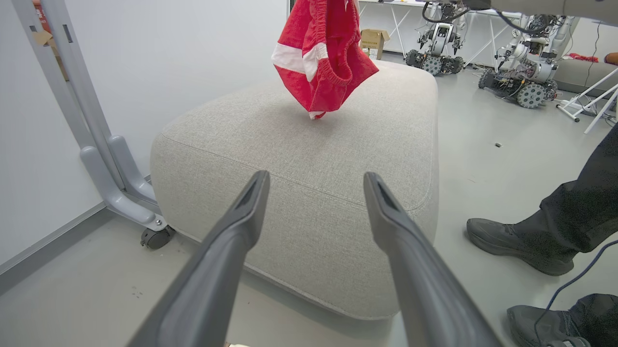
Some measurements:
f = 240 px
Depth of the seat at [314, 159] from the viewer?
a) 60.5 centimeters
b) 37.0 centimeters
b
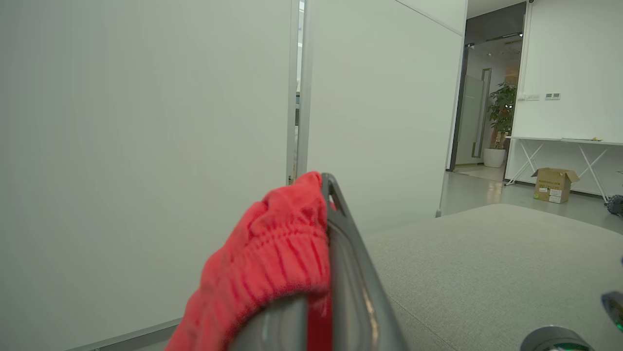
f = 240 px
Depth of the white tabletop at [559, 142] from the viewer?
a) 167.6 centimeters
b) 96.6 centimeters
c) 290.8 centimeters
c
